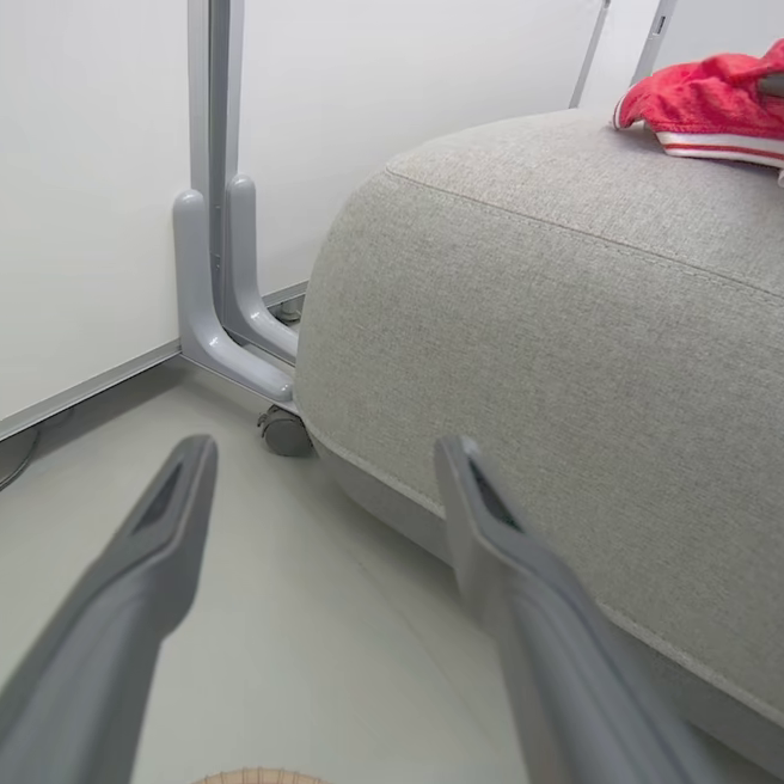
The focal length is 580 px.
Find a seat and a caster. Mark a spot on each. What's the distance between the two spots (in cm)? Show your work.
Seat: pixel (718, 396), depth ≈ 28.7 cm
Caster: pixel (283, 430), depth ≈ 63.9 cm
Difference in the image plane ≈ 25.5 cm
Depth difference = 63.9 - 28.7 = 35.2 cm
Straight-line distance = √(difference in the image plane² + depth difference²) = √(25.5² + 35.2²) = 43.5 cm
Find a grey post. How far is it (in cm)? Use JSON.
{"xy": [204, 236], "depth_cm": 61.1}
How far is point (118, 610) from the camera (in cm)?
7.1
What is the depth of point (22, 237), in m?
0.458
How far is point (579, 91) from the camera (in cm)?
132.0
